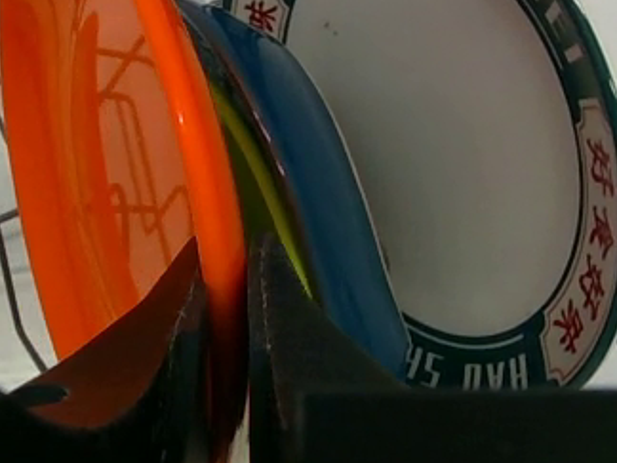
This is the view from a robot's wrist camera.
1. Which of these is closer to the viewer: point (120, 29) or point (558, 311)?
Point (120, 29).
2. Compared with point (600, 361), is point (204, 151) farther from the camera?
No.
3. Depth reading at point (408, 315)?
0.293 metres.
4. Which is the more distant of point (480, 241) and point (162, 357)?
Point (480, 241).
